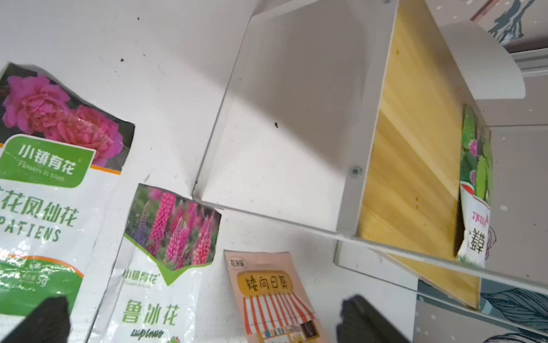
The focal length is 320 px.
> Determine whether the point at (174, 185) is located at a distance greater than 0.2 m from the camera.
Yes
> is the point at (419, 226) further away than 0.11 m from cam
Yes
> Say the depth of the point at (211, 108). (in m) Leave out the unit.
0.32
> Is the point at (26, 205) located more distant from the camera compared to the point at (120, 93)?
No
